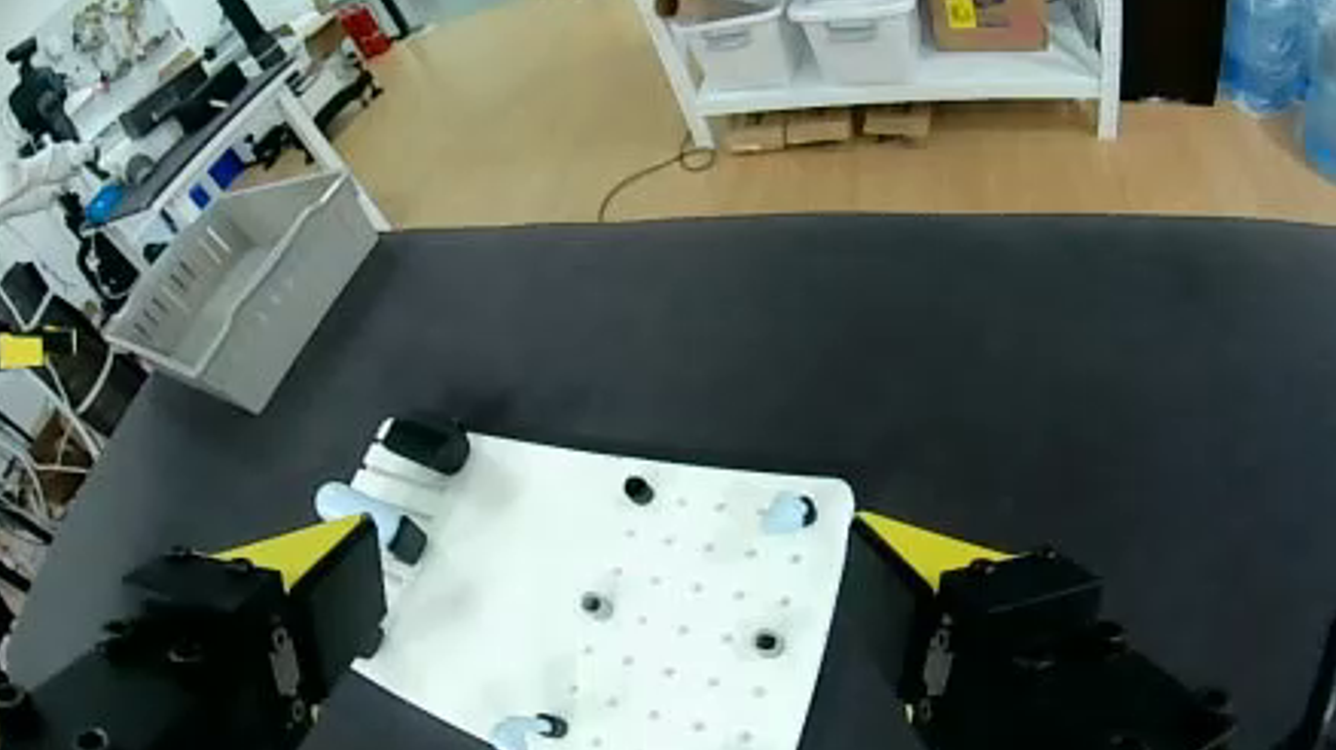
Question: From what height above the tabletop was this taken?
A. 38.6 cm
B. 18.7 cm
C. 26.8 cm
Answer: C

